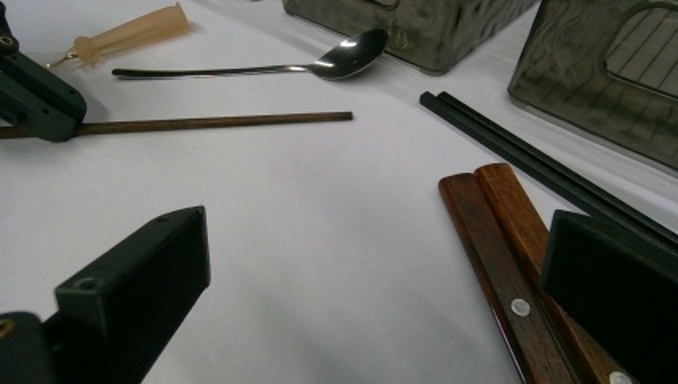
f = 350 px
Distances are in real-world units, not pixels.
distance from pixel 608,28 to pixel 328,308? 15.9cm.
depth of pixel 299,180 16.5cm.
Can you tell how far pixel 608,28 is from the camera? 14.1cm.
pixel 440,80 further from lens than pixel 239,194 Yes.
What depth would a depth sensor at the camera report for pixel 614,210? 14.4cm.
Pixel 414,304 — depth? 12.5cm.
